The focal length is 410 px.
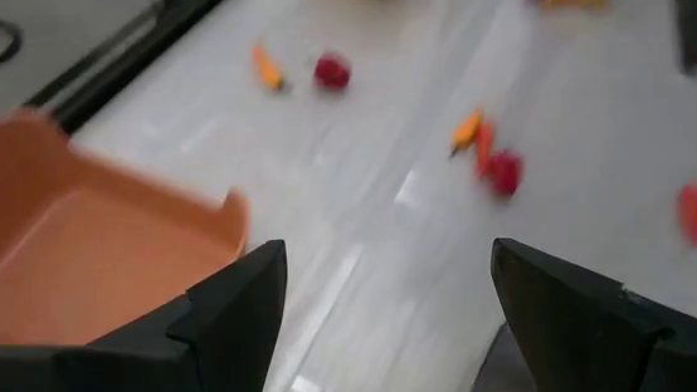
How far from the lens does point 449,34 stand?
1.491 feet

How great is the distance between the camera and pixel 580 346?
0.071 metres

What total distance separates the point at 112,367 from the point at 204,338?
0.066 feet

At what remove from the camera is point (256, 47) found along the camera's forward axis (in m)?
0.414

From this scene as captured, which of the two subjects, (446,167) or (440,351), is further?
(446,167)

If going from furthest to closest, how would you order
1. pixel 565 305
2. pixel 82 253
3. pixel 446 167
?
pixel 446 167 > pixel 82 253 > pixel 565 305

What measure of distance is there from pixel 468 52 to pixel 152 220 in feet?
1.164

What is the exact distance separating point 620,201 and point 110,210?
42.3cm

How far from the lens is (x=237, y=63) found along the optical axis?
16.52 inches

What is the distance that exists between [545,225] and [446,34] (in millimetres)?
245

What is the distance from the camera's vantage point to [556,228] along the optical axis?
0.331 metres

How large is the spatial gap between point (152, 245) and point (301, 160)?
0.137 meters

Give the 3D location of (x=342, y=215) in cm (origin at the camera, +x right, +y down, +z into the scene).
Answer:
(-0.5, 1.6, 33.2)

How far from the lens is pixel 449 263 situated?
31.3cm

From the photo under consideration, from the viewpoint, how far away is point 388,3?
482 millimetres

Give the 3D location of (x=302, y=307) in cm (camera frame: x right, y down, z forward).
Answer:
(-3.3, 8.0, 29.3)

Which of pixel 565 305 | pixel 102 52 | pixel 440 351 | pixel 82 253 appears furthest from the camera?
pixel 102 52

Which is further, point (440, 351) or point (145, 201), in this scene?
point (145, 201)

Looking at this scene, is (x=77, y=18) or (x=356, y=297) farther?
(x=77, y=18)

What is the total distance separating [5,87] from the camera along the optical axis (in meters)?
1.478

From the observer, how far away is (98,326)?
0.279 metres

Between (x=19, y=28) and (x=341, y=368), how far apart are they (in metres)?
2.076

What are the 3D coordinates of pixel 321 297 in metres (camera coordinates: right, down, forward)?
(-0.020, 0.074, 0.297)
